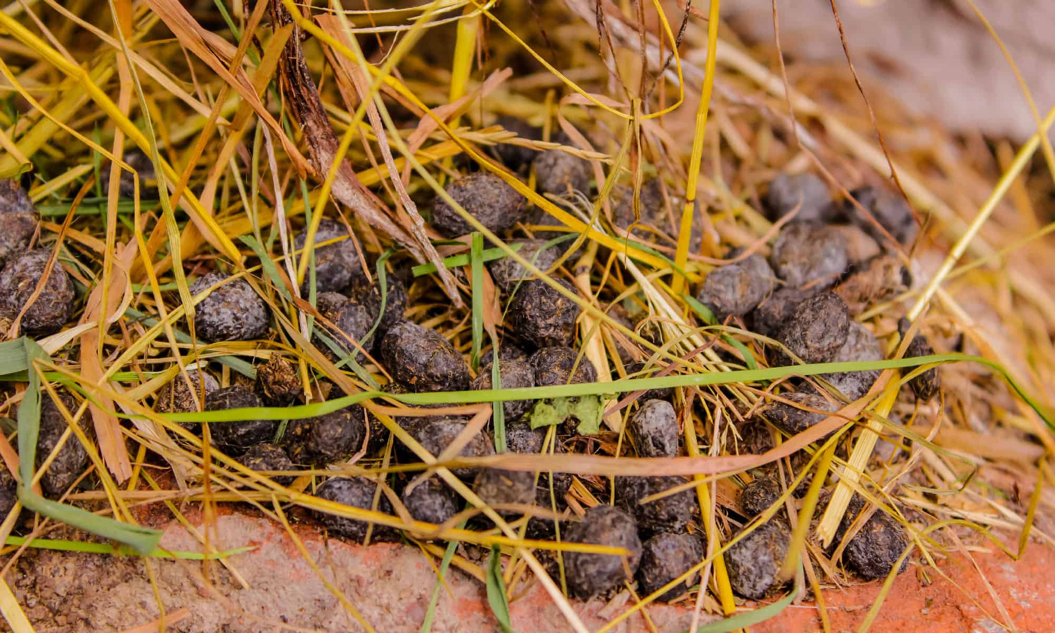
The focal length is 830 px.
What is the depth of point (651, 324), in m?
0.140
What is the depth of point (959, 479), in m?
0.145
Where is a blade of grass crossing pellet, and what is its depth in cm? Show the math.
Pixel: (56, 508)
Opposite edges: (22, 337), (142, 553)
Apparent size = √((142 - 22)² + (553 - 337)²) = 247 px
Real size ≈ 3.2 cm
Distance = focal length · real size / apparent size = 830 · 3.2 / 247 = 10.8 cm
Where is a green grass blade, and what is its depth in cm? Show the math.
Pixel: (477, 297)
Opposite edges: (475, 370), (477, 231)
Apparent size = √((477 - 475)² + (370 - 231)²) = 139 px
Real size ≈ 2.2 cm
Distance = focal length · real size / apparent size = 830 · 2.2 / 139 = 13.1 cm
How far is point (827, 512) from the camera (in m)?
0.128
